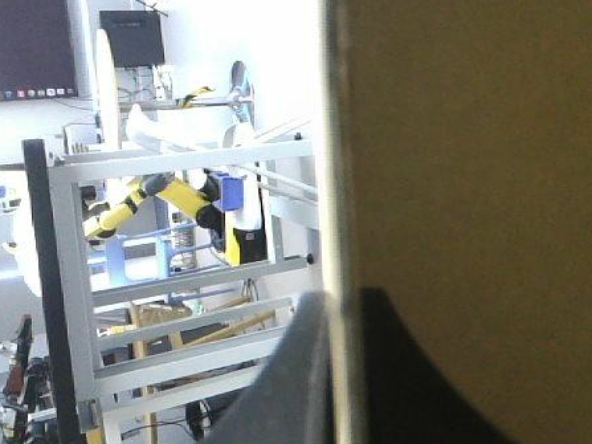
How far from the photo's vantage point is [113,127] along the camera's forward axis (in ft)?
11.810

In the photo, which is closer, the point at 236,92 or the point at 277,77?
the point at 277,77

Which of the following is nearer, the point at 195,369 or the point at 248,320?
the point at 195,369

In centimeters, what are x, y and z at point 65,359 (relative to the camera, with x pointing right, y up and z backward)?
(-61.3, -36.5, -185.4)

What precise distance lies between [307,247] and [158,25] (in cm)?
319.2

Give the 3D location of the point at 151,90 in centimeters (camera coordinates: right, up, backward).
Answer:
(-125.9, 115.1, -575.7)

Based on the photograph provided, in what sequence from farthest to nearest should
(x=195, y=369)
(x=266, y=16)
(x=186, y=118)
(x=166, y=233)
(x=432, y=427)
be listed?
(x=166, y=233), (x=186, y=118), (x=266, y=16), (x=195, y=369), (x=432, y=427)

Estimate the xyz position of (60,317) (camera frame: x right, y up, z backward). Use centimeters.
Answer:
(-62.3, -24.9, -182.8)

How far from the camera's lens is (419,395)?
0.269ft

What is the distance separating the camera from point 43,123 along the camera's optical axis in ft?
18.205

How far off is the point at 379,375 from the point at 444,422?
0.044 ft

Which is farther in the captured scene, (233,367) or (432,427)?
(233,367)

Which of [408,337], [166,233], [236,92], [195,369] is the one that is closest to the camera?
[408,337]

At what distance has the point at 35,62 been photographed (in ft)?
17.992

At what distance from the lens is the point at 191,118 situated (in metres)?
4.516

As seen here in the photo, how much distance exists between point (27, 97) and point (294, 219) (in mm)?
3457

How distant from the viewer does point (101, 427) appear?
199.5 centimetres

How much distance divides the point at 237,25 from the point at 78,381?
8.206 feet

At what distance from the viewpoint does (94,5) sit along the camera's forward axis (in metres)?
5.602

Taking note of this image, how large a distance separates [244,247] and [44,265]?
1992 millimetres

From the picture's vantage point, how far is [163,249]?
525.9 centimetres

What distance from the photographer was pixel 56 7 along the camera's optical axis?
5.479 meters

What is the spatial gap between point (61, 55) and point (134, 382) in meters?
4.287
